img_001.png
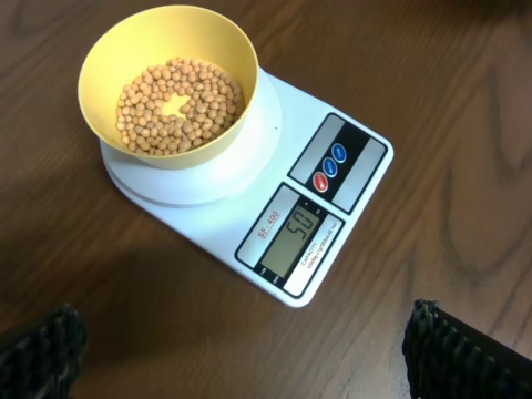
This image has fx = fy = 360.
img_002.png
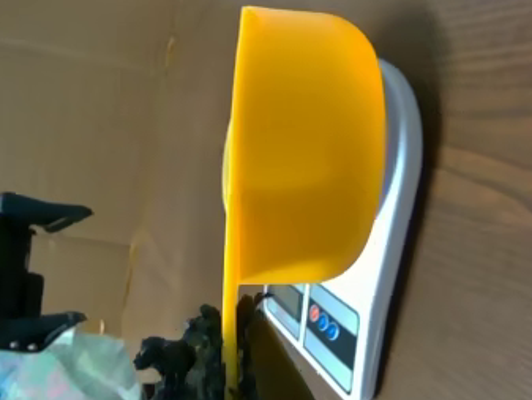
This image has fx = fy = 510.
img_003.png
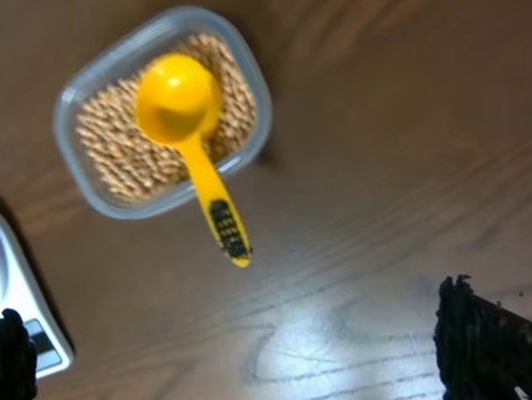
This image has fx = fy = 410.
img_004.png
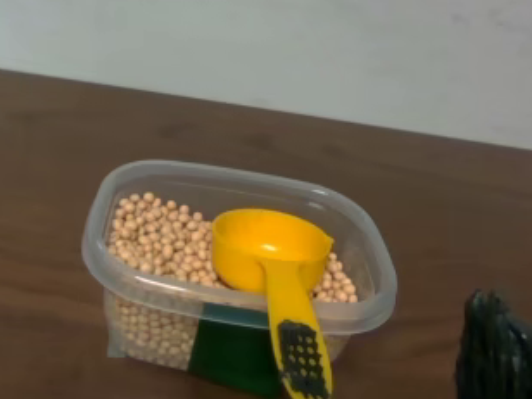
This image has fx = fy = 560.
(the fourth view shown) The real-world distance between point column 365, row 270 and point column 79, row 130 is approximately 30.0 cm.
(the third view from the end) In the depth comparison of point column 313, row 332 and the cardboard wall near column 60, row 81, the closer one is point column 313, row 332.
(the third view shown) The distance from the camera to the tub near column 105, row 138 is 31.2 cm.
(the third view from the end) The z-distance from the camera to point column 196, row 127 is 79.8 cm.
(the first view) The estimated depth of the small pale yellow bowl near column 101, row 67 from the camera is 24.3 cm.
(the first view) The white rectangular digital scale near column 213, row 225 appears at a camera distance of 25.8 cm.
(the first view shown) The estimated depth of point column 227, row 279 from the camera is 26.6 cm.
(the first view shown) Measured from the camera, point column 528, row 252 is 27.6 cm away.
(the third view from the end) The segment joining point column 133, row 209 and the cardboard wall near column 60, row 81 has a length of 31.5 cm.
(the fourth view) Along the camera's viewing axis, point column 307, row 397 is 20.5 cm out.
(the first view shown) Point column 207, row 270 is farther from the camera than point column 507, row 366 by 20.0 cm.
